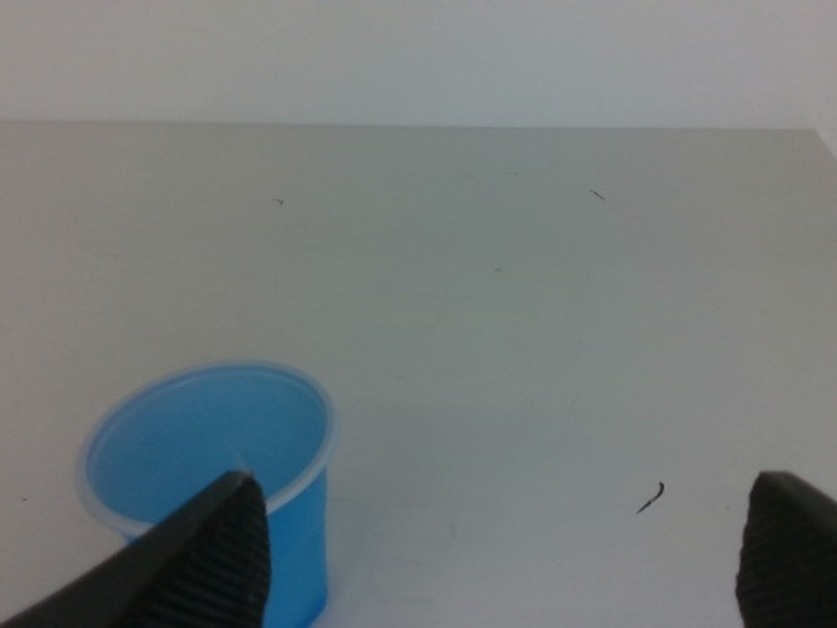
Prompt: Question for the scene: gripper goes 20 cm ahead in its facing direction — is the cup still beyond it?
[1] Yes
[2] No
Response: 2

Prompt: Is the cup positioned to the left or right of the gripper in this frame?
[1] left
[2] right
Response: 1

